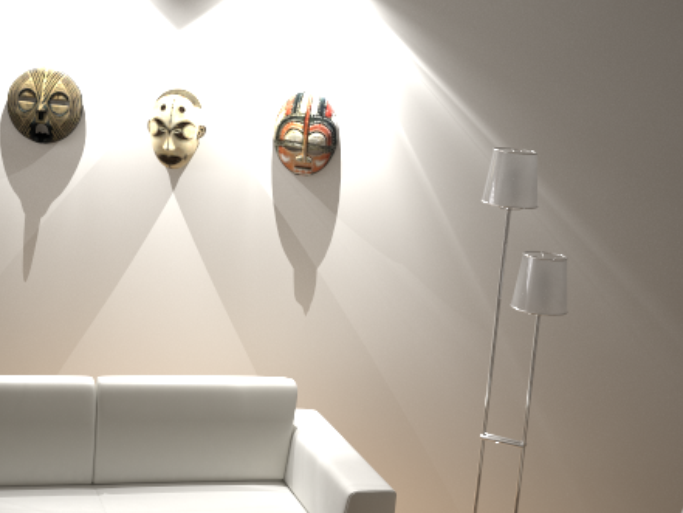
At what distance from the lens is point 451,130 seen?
541cm

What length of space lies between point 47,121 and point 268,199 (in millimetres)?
957

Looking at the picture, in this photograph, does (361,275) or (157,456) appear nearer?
(157,456)

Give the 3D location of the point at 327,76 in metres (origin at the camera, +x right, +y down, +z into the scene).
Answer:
(-0.06, -0.73, 5.43)

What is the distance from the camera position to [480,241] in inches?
215

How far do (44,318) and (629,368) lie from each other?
2422mm

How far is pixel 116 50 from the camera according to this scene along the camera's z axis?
5.52 meters

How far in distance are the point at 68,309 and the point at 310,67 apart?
4.70 ft

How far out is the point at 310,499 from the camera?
472 cm

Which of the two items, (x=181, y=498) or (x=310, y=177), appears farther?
(x=310, y=177)

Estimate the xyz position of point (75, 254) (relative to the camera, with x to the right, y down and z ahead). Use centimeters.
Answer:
(-110, -1, 568)

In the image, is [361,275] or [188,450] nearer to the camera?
[188,450]

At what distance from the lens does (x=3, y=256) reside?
572cm

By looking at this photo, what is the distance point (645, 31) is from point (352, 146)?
1250 mm

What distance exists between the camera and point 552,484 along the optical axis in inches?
221

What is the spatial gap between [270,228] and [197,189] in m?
0.34

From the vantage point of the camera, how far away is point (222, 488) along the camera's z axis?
4854 millimetres

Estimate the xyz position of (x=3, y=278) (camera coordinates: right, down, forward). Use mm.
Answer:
(-1407, 85, 5731)

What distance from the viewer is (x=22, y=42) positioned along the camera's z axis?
556cm

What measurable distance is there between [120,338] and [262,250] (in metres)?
0.71

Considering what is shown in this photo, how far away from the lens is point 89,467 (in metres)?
4.77
